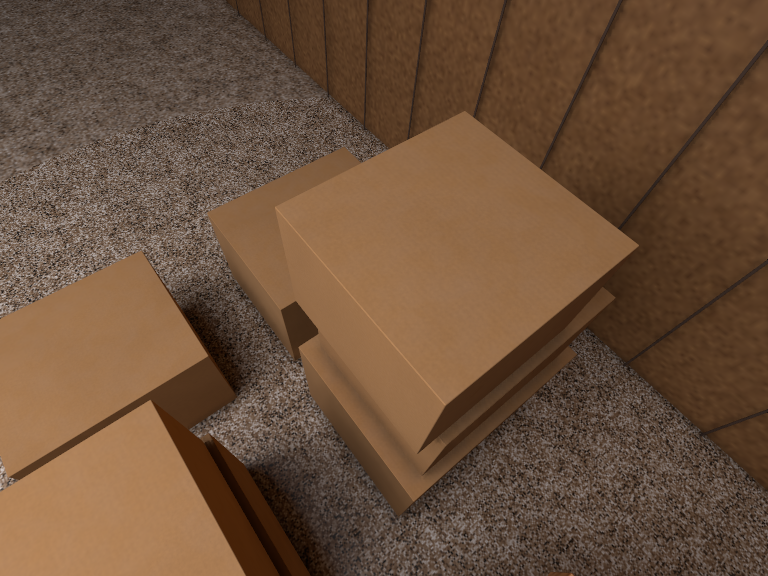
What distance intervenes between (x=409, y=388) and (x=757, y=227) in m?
1.04

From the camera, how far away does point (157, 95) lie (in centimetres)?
231.2

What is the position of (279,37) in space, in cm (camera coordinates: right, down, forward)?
(-59.2, -141.8, 251.6)

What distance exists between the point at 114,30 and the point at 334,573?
3030 millimetres

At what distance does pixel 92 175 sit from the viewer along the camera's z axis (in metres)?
2.00

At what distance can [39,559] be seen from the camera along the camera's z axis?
2.132ft

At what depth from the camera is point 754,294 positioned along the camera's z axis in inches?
45.88

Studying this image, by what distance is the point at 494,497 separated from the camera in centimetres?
139.6

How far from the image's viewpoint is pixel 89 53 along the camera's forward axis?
2465 millimetres

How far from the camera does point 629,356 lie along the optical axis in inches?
64.38

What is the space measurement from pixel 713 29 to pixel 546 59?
427 millimetres

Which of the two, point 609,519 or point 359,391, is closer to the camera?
point 359,391

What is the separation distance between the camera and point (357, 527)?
4.363 ft

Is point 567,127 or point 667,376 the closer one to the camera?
point 567,127

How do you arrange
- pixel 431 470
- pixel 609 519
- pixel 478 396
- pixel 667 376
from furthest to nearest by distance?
pixel 667 376 → pixel 609 519 → pixel 431 470 → pixel 478 396

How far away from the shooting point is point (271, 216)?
144.8cm

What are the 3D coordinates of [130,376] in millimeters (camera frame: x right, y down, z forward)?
(-664, 232, 1164)

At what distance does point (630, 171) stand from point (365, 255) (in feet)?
3.30

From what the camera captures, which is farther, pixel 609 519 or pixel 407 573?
pixel 609 519

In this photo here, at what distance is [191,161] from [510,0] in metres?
1.51

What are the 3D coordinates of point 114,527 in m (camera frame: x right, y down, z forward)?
(-0.410, 0.365, 0.676)

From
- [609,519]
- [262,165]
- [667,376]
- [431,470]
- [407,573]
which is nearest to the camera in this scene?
[431,470]

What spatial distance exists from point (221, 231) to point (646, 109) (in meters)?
1.25
